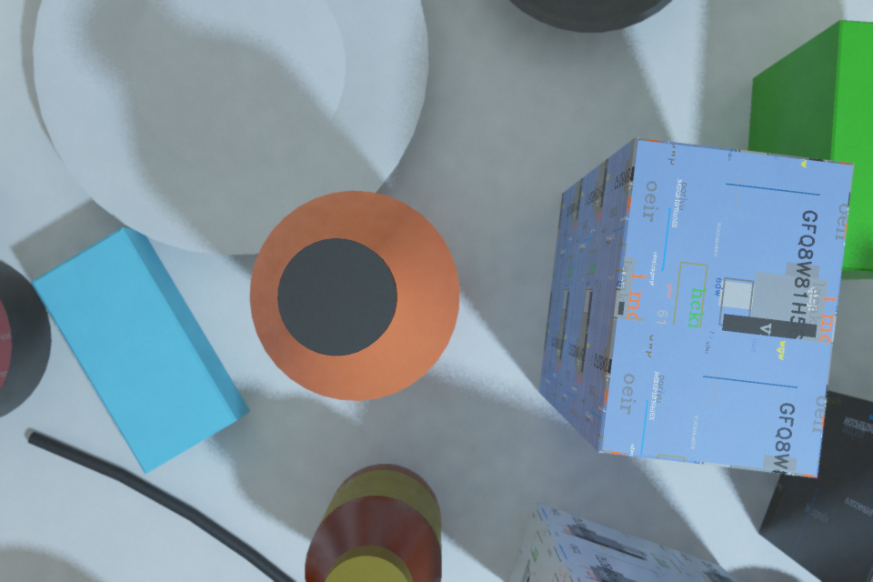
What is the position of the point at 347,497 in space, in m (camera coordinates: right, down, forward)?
(-0.034, 0.079, 0.365)

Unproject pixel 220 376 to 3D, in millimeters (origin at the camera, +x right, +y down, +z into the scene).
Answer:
(-92, 36, 407)

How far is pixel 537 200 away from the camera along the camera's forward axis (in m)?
0.423

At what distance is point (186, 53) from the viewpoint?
1.375 feet

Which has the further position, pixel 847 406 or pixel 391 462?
pixel 391 462

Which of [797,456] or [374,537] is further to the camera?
[374,537]

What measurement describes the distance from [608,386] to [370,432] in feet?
0.584

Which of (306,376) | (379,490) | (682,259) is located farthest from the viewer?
(379,490)

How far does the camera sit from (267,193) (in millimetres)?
414

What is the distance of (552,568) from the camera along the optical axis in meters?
0.344

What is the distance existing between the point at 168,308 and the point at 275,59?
0.118 metres

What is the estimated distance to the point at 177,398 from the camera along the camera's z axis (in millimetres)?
392

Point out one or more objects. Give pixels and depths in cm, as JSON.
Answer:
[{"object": "box", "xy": [698, 305], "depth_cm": 26.7}, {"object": "block", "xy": [140, 346], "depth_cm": 39.2}]

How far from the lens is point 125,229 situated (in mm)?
396

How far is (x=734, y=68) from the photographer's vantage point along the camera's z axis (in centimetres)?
42.3

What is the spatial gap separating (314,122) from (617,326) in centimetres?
20.2

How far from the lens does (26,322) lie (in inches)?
15.74

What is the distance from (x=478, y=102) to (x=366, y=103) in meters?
0.050
